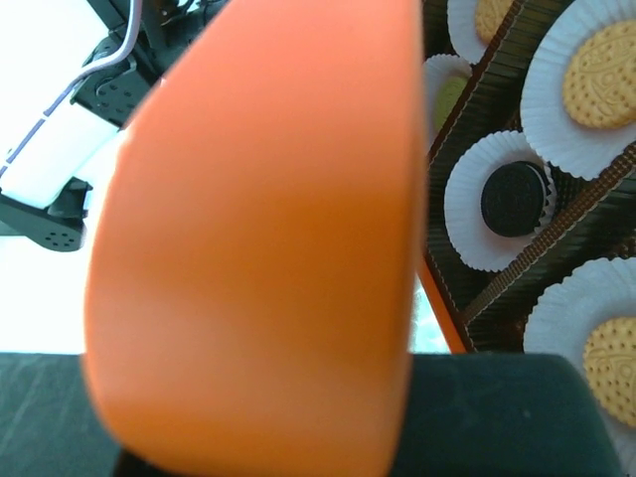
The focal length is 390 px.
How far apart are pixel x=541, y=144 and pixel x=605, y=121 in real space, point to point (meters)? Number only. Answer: 0.035
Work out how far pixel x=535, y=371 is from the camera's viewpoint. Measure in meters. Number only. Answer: 0.032
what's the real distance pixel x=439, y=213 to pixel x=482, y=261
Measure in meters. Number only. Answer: 0.056
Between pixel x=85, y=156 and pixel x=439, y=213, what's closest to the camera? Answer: pixel x=439, y=213
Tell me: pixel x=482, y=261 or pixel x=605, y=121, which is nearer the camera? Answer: pixel x=605, y=121
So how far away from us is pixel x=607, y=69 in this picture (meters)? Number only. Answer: 0.199
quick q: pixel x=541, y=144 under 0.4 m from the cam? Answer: Yes.
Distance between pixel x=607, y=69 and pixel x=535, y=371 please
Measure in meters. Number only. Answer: 0.231
